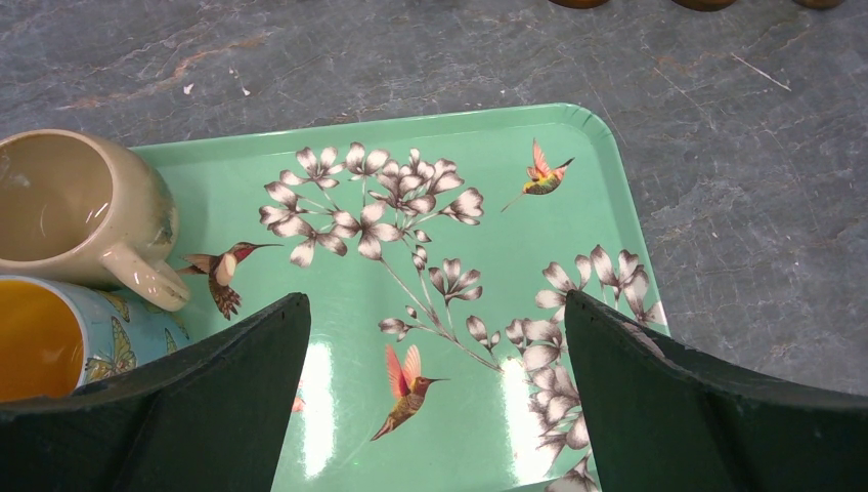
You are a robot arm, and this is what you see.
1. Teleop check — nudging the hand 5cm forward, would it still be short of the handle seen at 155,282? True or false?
true
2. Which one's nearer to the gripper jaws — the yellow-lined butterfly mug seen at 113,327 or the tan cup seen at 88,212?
yellow-lined butterfly mug
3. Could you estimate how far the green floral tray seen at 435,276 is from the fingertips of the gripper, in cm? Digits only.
20.1
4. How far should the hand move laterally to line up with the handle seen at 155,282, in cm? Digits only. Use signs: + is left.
+16.7
